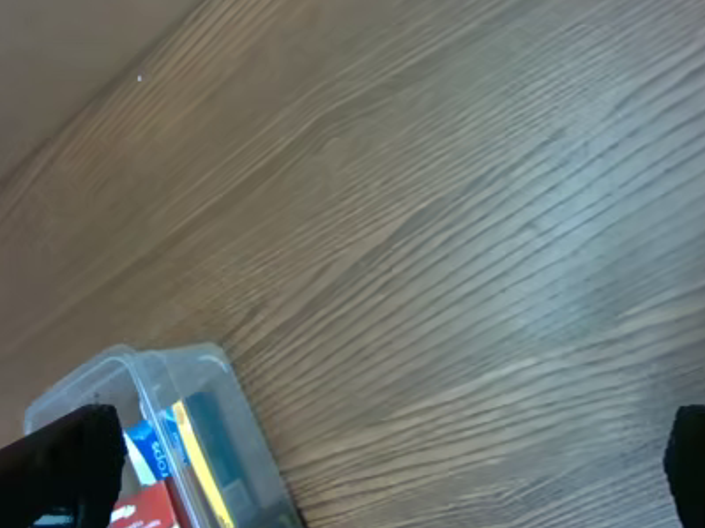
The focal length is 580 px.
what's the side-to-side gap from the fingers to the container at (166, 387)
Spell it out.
left sixteen centimetres
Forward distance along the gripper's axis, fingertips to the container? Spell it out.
twenty-six centimetres
